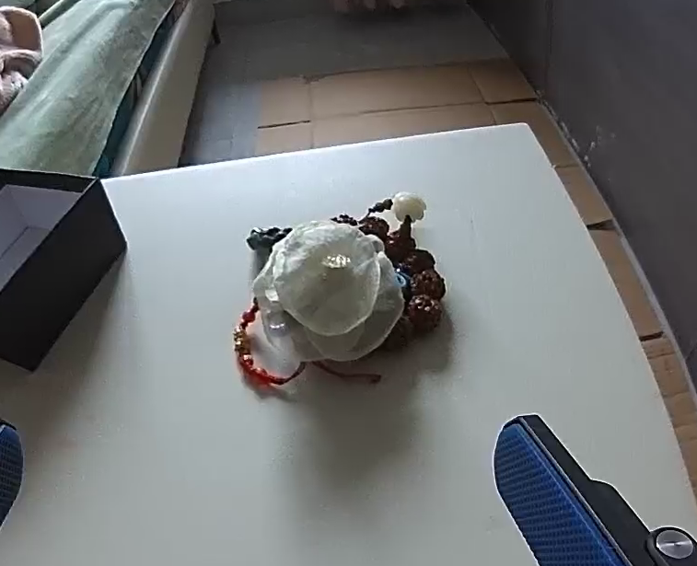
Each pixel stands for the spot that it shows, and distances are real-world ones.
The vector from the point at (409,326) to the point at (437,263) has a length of 5.8 cm.
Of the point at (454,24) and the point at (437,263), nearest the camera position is the point at (437,263).
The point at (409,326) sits 28.7 cm from the camera.
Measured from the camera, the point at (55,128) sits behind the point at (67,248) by 23.8 cm.
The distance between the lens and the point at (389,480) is 24.3 cm.
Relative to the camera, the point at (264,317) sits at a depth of 31.5 cm.
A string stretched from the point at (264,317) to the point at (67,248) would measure 12.6 cm.
